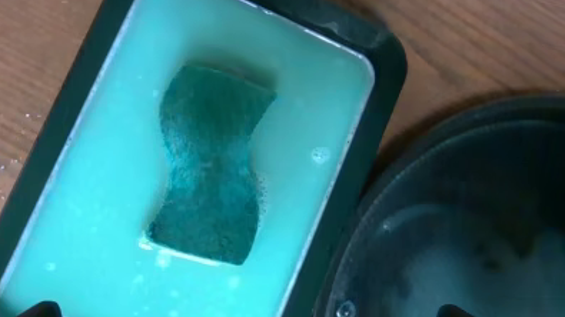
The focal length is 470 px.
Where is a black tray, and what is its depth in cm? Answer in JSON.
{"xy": [462, 237], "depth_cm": 33.3}
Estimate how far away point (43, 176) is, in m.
0.291
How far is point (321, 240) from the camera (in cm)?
31.3
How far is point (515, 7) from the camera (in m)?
0.354
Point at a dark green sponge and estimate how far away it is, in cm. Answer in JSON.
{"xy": [213, 104], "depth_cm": 28.8}
